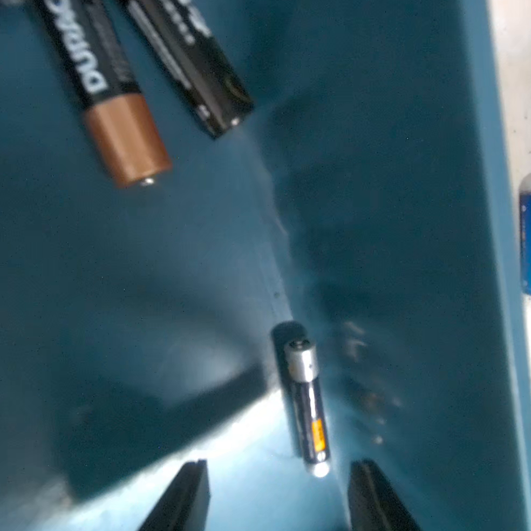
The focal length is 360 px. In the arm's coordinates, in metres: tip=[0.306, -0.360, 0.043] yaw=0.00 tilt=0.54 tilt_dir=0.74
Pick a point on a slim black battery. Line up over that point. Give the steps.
Slim black battery: pixel (308, 402)
Going straight down, the gripper lands at: (259, 432)
Gap right in the picture ≈ 0.014 m
Gap up in the picture ≈ 0.009 m
Picture right, in the arm's axes = (cos(yaw), sin(yaw)) = (cos(0.00), sin(0.00)) = (1.000, 0.000)
Picture up, in the arm's axes = (-sin(yaw), cos(yaw)) = (0.000, 1.000)
Move = gap right * picture right + gap up * picture up = 0.014 * (1.000, 0.000) + 0.009 * (0.000, 1.000) = (0.014, 0.009) m
New position = tip + move = (0.306, -0.360) + (0.014, 0.009) = (0.320, -0.351) m
Length of the move = sqrt(0.014^2 + 0.009^2) = 0.017 m
Lined up before moving (within 0.02 m)? 0.017 < 0.02, so yes
